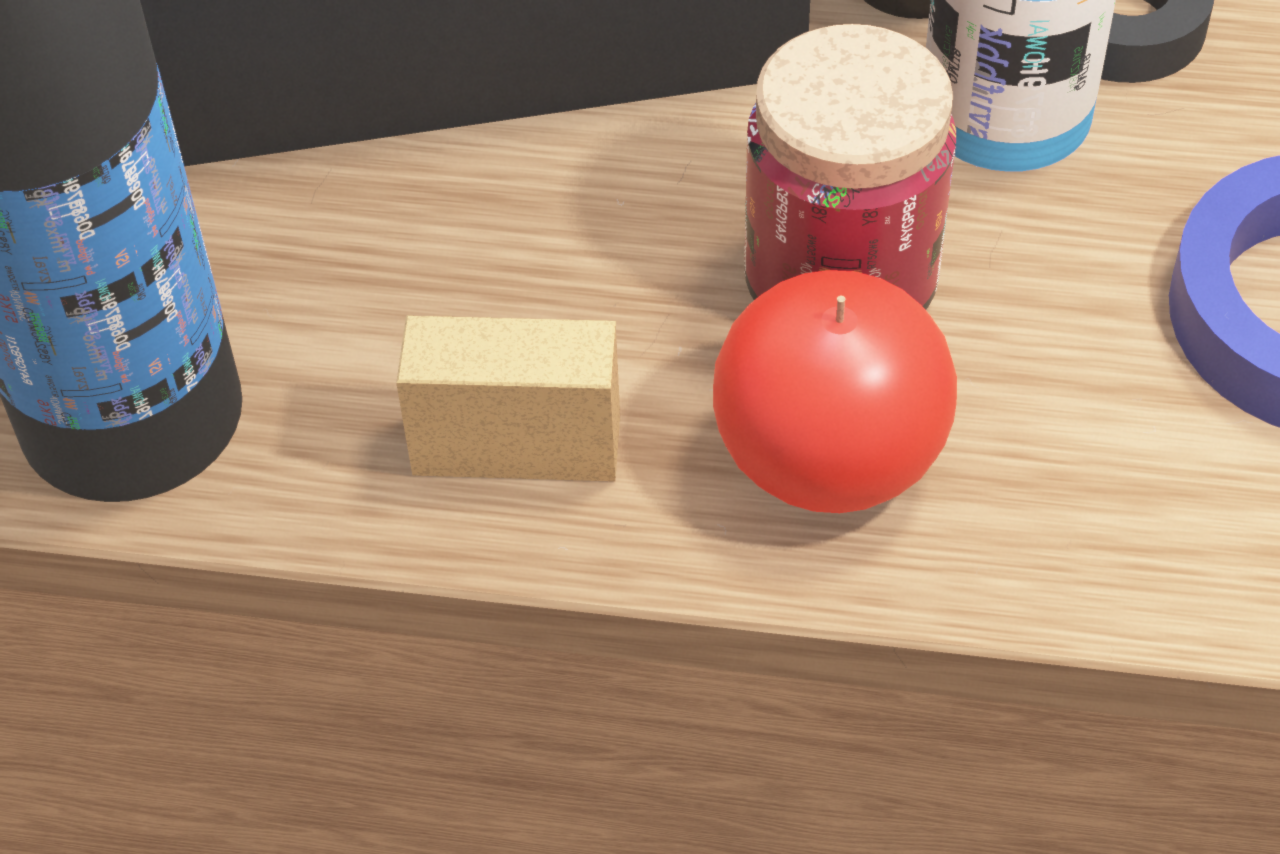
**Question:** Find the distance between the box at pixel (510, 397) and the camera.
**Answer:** Somewhere near 72.5 cm.

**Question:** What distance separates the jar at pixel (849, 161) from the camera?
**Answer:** 71.7 cm.

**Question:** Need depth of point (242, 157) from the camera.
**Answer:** Its depth is about 85.1 cm.

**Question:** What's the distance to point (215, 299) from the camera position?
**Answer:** 73.9 cm, roughly.

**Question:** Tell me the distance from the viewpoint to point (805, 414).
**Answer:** Looks like 69.9 cm.

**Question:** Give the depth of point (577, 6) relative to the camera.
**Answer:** It's 82.1 cm away.

